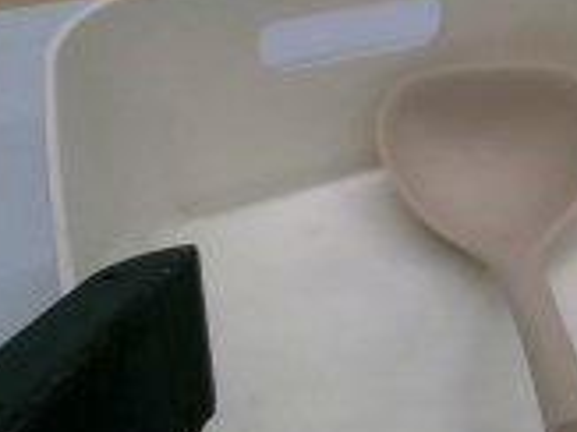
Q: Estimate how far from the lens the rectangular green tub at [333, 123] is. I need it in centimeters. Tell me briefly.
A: The camera can't see the rectangular green tub from here.
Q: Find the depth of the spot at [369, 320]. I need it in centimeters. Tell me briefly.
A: The spot at [369, 320] sits about 27.3 cm away.
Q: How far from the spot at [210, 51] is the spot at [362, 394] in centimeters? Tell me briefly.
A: I'd say 12.5 cm.
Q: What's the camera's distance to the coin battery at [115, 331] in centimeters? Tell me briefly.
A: I don't see any coin battery in this image.
